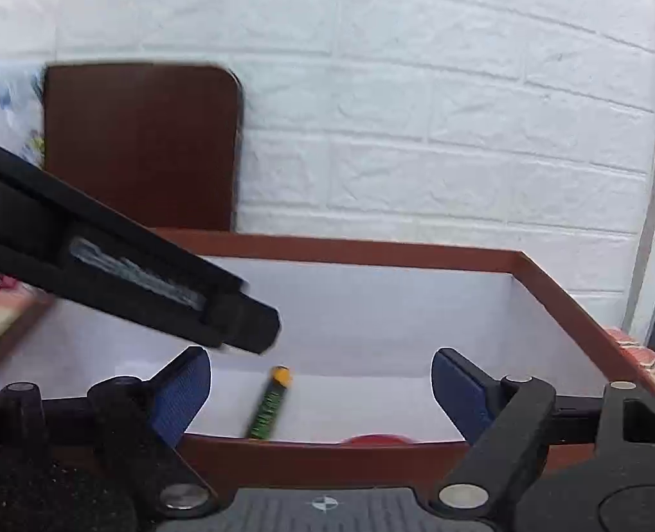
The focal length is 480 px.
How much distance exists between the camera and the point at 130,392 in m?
0.090

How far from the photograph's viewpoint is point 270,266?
1.025 feet

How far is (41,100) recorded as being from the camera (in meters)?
0.403

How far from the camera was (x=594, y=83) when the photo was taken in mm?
443

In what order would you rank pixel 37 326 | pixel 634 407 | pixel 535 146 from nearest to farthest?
pixel 634 407 → pixel 37 326 → pixel 535 146

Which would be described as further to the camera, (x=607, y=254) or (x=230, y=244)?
(x=607, y=254)

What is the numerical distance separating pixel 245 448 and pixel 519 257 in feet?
0.813

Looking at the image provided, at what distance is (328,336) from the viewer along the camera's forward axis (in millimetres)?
334

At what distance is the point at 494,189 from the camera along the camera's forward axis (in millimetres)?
477

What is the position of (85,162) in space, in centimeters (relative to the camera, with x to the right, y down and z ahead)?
(-24.3, -10.1, 42.4)

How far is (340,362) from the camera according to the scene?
34.2cm

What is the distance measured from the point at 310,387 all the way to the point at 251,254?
105 millimetres

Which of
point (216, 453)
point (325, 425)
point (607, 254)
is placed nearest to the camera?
point (216, 453)

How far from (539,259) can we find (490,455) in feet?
1.604

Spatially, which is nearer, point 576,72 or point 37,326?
point 37,326

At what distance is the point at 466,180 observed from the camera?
473 mm

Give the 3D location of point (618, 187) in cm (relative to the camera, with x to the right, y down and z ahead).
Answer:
(34.4, -8.9, 48.1)

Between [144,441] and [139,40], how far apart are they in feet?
1.494

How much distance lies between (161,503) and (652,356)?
47.6 cm

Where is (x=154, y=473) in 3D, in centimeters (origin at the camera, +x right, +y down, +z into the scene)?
(-2.5, 3.1, 6.2)

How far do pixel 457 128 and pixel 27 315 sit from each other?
1.359ft

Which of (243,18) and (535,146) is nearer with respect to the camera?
(243,18)

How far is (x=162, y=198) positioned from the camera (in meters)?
0.439
